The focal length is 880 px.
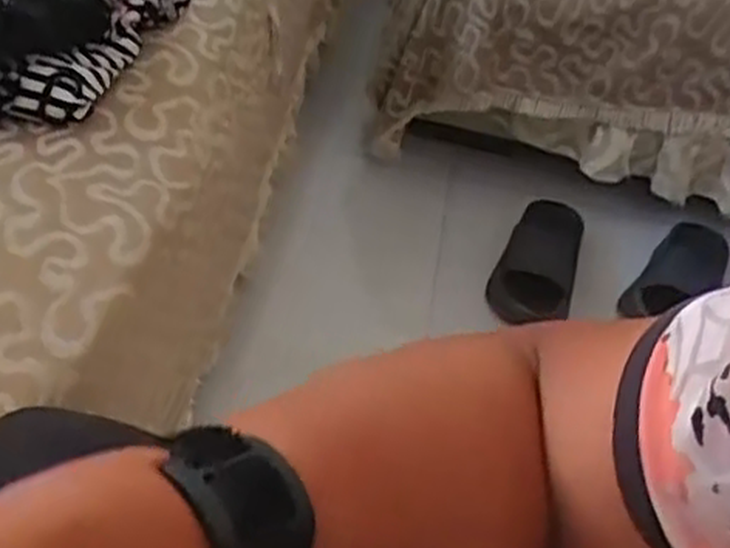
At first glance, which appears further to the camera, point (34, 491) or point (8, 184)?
point (8, 184)

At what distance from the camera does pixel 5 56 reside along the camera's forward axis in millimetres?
668

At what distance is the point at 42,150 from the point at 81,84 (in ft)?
0.225

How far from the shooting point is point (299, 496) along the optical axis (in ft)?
0.795

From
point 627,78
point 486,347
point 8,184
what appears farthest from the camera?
point 627,78

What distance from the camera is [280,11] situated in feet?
3.048

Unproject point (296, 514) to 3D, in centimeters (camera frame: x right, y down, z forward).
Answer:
(-1.9, 6.5, 23.9)

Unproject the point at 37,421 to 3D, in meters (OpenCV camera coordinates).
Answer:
(-0.186, 0.084, 0.490)

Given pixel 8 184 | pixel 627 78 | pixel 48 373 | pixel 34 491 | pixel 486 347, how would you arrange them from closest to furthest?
pixel 34 491 < pixel 486 347 < pixel 48 373 < pixel 8 184 < pixel 627 78

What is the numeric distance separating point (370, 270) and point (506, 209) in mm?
293

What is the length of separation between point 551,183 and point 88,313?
0.765 m

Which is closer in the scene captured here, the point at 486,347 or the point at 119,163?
the point at 486,347

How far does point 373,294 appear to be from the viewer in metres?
1.538

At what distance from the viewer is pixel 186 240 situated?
2.406 ft

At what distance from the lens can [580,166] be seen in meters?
1.202

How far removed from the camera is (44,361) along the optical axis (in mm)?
568

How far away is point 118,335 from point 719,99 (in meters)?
0.771

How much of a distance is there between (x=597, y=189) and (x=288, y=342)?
26.58 inches

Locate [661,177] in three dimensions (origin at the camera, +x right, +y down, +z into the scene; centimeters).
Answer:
(37.3, -12.3, 115.6)

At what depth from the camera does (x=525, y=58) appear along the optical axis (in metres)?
1.065

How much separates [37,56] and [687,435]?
58.9cm

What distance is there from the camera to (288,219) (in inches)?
55.53

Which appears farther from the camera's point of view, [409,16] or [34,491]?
[409,16]
